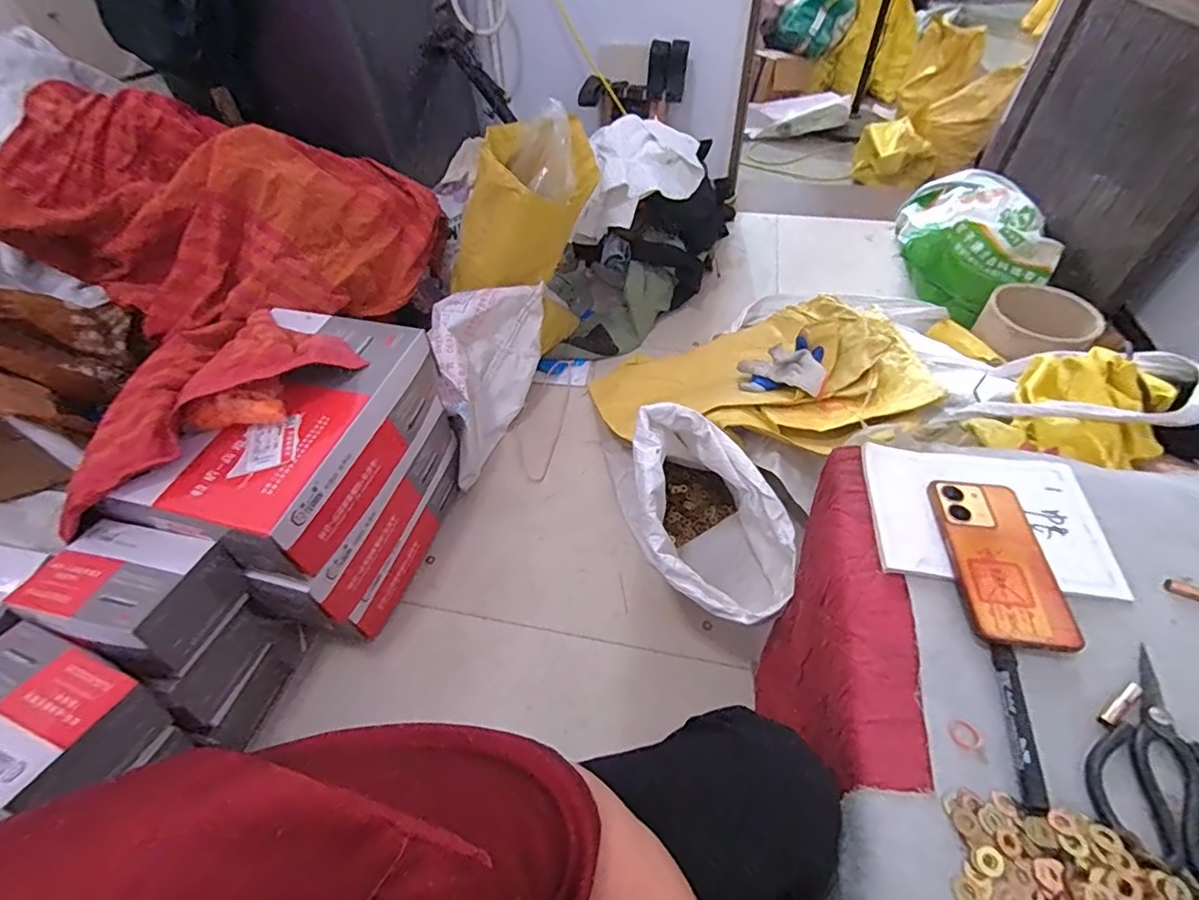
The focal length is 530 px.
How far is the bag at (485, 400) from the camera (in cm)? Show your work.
Edges: (478, 289), (467, 490)
True size parallel to the image plane ~ 43.4 cm
Size in pixels = sqrt((478 - 467)**2 + (490 - 289)**2) = 201 px
Depth = focal length * true size / size in pixels = 530 * 43.4 / 201 = 114.4 cm
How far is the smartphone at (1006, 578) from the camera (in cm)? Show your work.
Edges: (963, 482), (1038, 649)
True size parallel to the image plane ~ 16.5 cm
Size in pixels = sqrt((1038 - 963)**2 + (649 - 482)**2) = 183 px
Depth = focal length * true size / size in pixels = 530 * 16.5 / 183 = 47.8 cm
